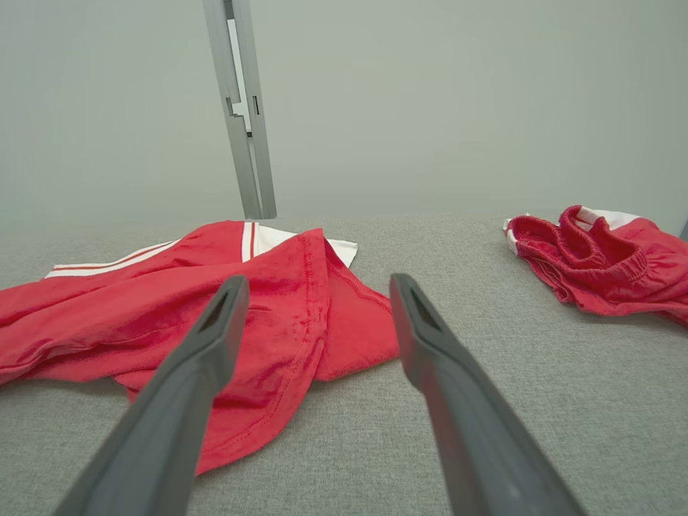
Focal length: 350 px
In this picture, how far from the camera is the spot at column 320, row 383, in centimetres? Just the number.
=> 24.0
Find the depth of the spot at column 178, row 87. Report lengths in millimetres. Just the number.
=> 670
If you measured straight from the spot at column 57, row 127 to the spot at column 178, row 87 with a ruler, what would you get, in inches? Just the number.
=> 11.8
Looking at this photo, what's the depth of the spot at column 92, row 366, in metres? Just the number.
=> 0.221
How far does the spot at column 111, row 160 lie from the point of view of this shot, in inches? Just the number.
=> 28.9
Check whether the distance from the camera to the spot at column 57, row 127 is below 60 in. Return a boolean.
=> True
